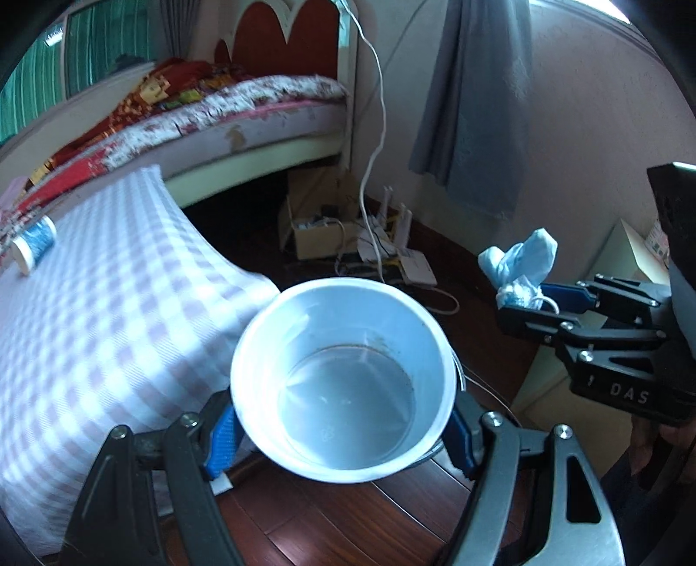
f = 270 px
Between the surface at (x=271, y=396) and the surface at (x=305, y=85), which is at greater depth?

surface at (x=305, y=85)

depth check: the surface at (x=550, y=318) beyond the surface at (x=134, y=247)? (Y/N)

N.

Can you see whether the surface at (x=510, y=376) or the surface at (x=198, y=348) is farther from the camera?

surface at (x=510, y=376)

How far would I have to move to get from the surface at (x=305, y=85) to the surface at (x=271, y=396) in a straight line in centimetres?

87.9

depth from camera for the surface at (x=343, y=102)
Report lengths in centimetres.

74.8

